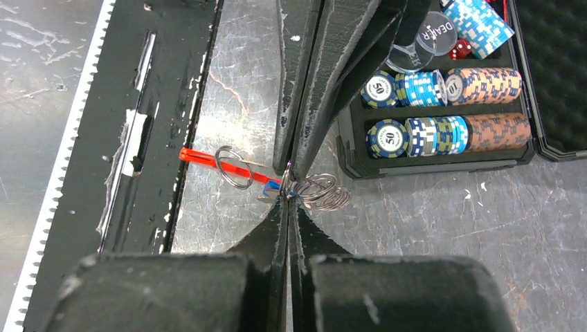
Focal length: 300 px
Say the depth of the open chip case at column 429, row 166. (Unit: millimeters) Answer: approx. 302 mm
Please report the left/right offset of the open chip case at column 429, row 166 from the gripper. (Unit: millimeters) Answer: right by 141 mm
